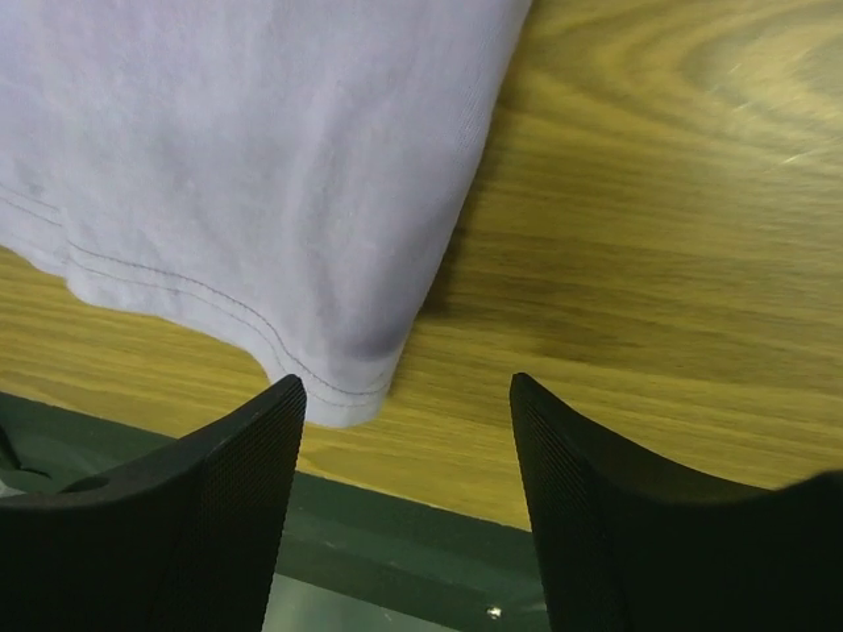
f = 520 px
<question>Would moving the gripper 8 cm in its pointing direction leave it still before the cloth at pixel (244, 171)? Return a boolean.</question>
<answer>false</answer>
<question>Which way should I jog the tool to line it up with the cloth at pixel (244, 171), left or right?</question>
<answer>left</answer>
